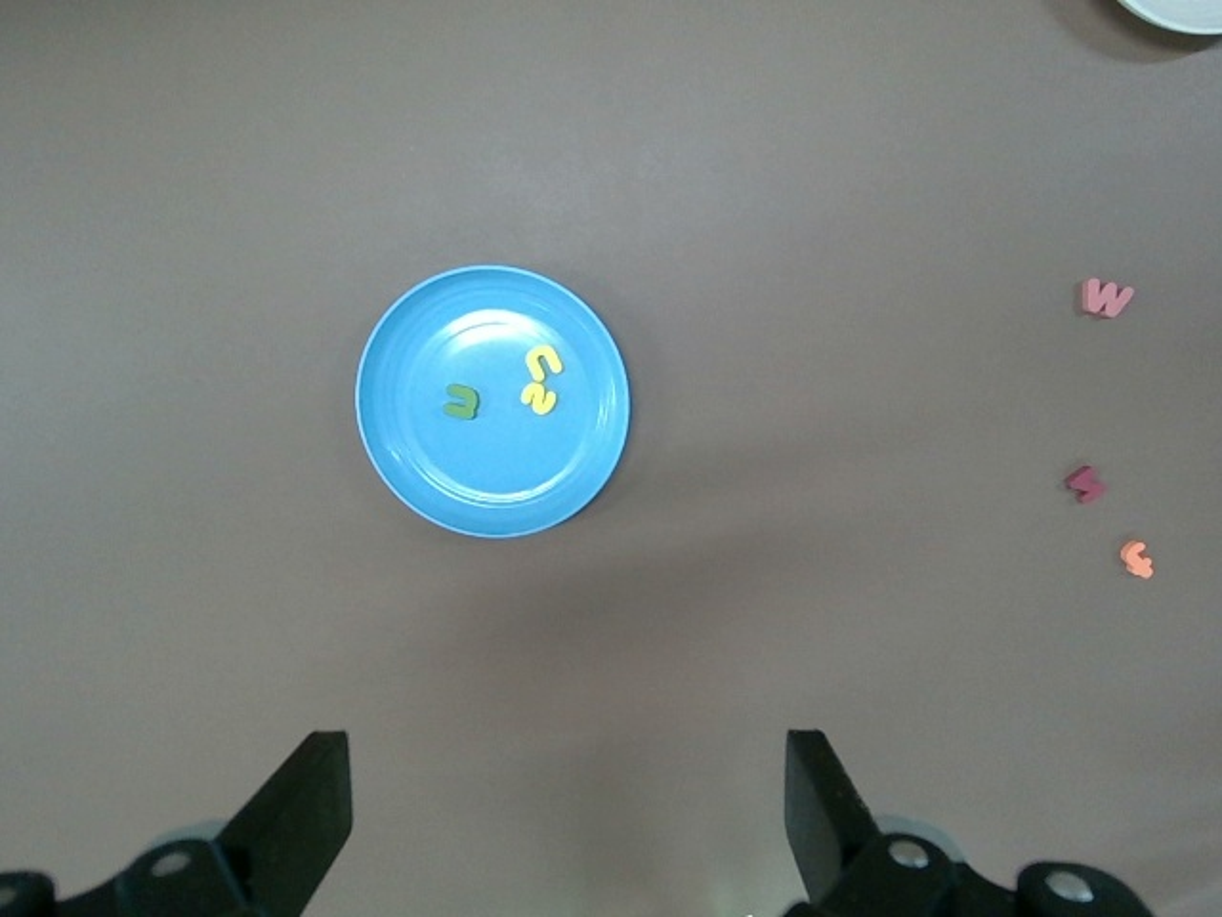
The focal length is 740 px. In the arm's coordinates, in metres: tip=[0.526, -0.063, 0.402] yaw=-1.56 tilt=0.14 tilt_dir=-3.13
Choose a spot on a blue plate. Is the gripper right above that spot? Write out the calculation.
Blue plate: at (489, 377)
Where the gripper would land: (601, 430)
Gap right in the picture ≈ -0.082 m
Gap up in the picture ≈ 0.041 m
Picture right, in the arm's axes = (cos(yaw), sin(yaw)) = (cos(-1.56), sin(-1.56)) = (0.011, -1.000)
Picture up, in the arm's axes = (-sin(yaw), cos(yaw)) = (1.000, 0.011)
Move = gap right * picture right + gap up * picture up = -0.082 * (0.011, -1.000) + 0.041 * (1.000, 0.011) = (0.040, 0.082) m
New position = tip + move = (0.526, -0.063) + (0.040, 0.082) = (0.566, 0.019) m
Distance to move = sqrt(0.040^2 + 0.082^2) = 0.091 m
Lined up (within 0.02 m)? 0.091 >= 0.02, so no
